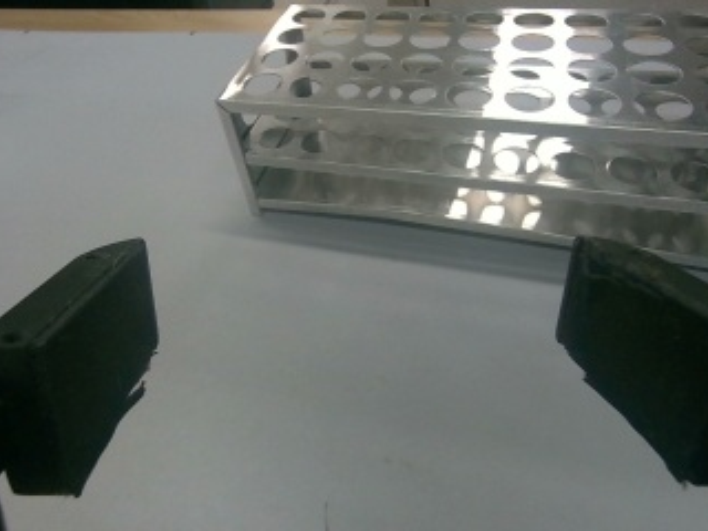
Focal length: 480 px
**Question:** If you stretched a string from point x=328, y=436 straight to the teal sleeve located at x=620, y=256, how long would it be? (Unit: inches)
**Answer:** I'd need a view that shows the teal sleeve, and this one doesn't.

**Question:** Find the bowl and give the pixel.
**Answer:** No bowl in view, so I can't say.

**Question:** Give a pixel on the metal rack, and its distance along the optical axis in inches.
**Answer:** x=540, y=122, 7.4 inches

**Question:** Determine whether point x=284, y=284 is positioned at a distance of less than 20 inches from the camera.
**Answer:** yes

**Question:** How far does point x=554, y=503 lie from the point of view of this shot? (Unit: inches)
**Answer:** approx. 6.6 inches

